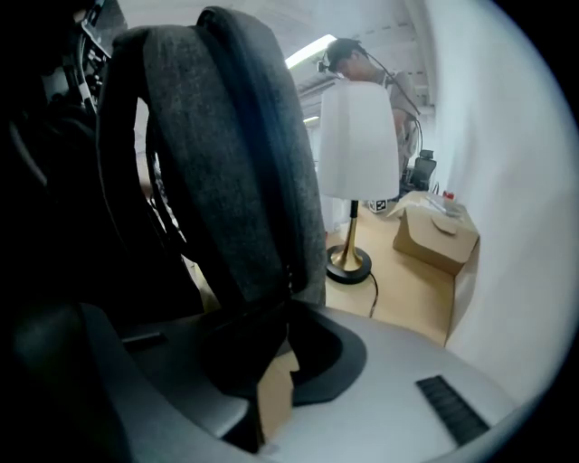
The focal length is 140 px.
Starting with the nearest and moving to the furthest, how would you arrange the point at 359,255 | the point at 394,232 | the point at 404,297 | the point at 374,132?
1. the point at 374,132
2. the point at 404,297
3. the point at 359,255
4. the point at 394,232

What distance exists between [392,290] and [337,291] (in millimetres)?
133

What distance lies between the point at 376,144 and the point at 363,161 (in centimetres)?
3.4

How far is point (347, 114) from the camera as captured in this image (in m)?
0.148

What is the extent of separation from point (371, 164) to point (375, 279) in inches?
10.64

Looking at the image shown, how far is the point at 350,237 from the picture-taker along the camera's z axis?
0.298 metres

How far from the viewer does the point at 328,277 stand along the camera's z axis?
32.4 cm

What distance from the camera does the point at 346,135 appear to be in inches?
6.34

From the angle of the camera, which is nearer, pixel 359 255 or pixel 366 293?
pixel 366 293

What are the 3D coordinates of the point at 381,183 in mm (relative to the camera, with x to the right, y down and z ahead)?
(134, -71, 171)

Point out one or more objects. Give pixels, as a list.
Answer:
- bag (225, 162)

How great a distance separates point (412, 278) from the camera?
0.273 metres

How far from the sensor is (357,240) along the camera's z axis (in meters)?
0.433

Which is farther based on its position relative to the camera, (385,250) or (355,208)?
(385,250)

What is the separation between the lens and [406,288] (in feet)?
0.839

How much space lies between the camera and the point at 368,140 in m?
0.154

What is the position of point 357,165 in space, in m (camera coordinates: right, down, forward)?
(0.096, -0.092, 0.170)

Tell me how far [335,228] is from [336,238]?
0.141ft
